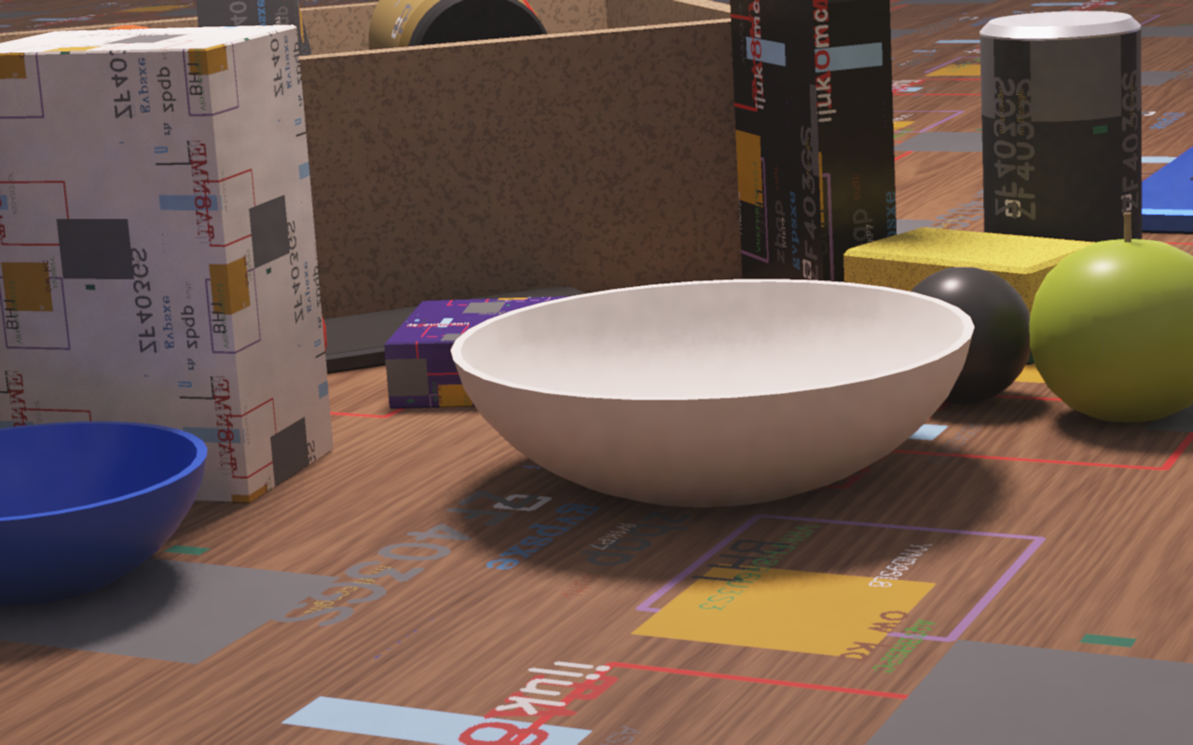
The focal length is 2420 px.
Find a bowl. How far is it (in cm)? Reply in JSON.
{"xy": [714, 360], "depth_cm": 88.1}
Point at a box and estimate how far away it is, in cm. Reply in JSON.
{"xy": [164, 244], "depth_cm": 80.2}
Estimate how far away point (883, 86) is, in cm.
100.8
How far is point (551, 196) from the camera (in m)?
1.096
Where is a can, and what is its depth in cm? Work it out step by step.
Location: (1062, 125)
Edges: (1060, 12), (1061, 239)
Apparent size = sqrt((1061 - 1060)**2 + (239 - 12)**2) = 227 px
Physical size ~ 9.5 cm
Distance from the camera = focal length * physical size / apparent size = 2420 * 9.5 / 227 = 101.3 cm
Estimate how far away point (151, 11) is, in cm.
281.7
